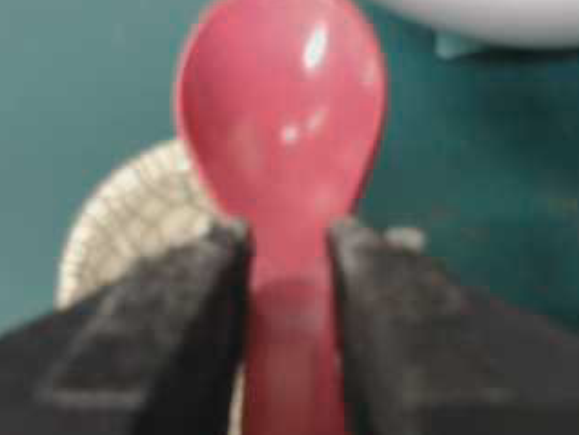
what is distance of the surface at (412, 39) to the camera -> 30.9 cm.
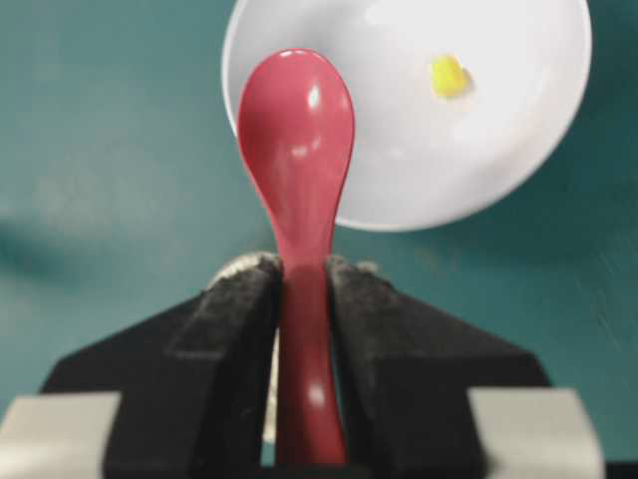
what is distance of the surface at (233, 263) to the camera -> 32.7 cm.
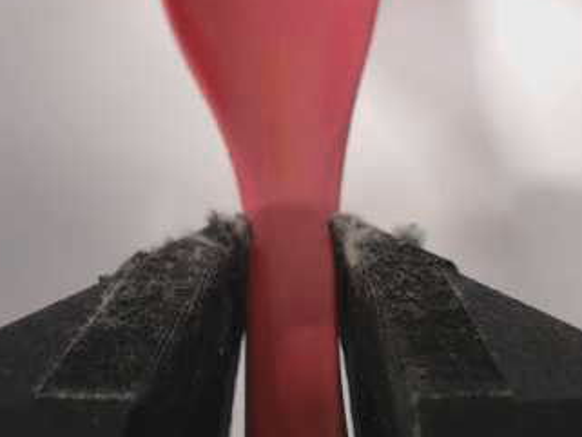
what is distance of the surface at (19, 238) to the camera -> 20.5 cm.
